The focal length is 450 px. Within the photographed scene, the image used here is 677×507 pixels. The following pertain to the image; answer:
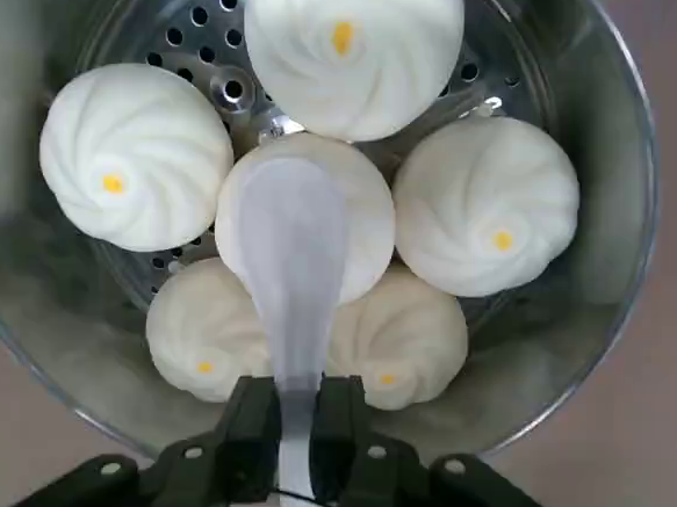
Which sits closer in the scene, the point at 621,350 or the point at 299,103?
the point at 299,103

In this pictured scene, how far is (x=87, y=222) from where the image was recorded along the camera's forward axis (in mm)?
182

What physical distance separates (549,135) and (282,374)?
155 millimetres

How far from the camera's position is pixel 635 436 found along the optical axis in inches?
18.90

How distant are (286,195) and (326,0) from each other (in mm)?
63

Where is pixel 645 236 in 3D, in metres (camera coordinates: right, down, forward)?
(0.098, -0.006, 0.145)

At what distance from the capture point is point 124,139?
0.167 m

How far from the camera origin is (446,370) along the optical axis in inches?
8.59

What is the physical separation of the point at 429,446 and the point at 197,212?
6.03 inches

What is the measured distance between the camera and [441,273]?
0.632 ft

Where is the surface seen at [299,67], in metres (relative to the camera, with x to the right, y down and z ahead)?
(-0.014, -0.063, 0.153)

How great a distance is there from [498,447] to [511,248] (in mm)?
86

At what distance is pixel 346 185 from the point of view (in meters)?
0.178

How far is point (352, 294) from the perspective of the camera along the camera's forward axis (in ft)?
0.653

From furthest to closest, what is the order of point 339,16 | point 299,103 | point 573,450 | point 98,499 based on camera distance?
point 573,450 → point 299,103 → point 339,16 → point 98,499

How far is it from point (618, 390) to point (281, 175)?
45.8 cm

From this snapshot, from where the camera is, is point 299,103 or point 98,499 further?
point 299,103

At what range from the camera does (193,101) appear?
18.2 centimetres

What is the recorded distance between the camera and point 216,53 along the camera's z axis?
19.6 cm

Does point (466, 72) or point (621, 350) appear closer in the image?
point (466, 72)

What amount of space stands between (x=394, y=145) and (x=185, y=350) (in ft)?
0.449

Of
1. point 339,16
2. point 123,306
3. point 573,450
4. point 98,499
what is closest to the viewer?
point 98,499

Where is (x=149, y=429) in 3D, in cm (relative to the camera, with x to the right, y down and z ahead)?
(-9.1, 8.5, 21.2)
